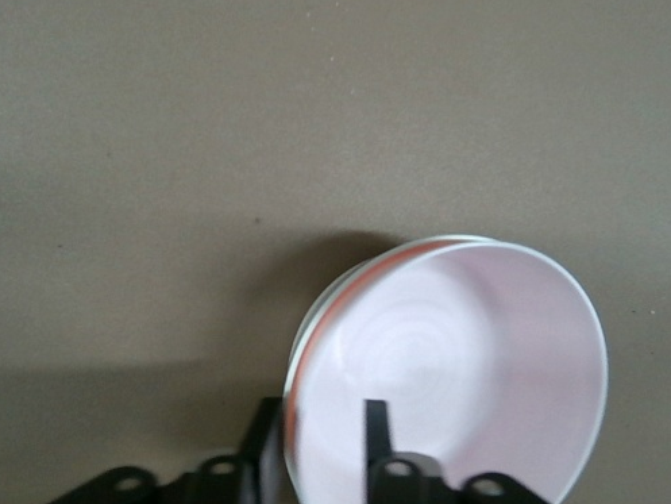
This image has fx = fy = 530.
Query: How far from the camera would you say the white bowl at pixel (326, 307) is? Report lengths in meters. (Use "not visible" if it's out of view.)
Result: 0.177 m.
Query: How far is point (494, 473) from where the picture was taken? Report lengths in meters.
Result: 0.115 m.
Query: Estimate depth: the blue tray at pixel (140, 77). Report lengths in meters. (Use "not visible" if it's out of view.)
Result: not visible
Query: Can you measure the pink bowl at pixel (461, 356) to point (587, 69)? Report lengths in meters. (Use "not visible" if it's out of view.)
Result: 0.141 m.
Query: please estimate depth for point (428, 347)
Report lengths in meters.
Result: 0.207 m.
